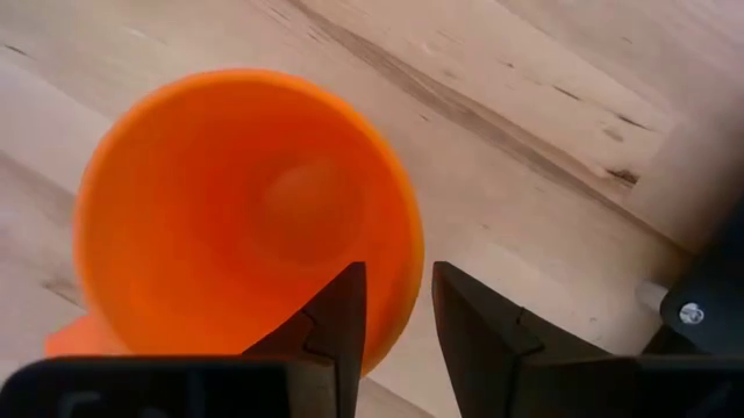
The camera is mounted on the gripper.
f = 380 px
With the gripper as reference, the small orange mug seen at <234, 221> sits to the left.
Counting only the direction the gripper points, the small orange mug seen at <234, 221> is ahead of the jaw tips by 5.9 centimetres.
